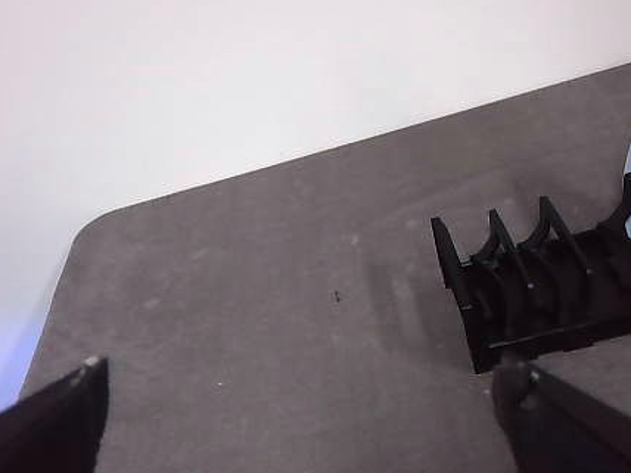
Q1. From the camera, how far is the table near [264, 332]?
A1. about 66.9 cm

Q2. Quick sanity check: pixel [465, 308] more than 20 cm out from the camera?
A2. yes

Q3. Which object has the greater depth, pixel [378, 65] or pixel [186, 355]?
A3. pixel [378, 65]

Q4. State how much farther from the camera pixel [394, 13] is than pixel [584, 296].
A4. about 23.0 cm

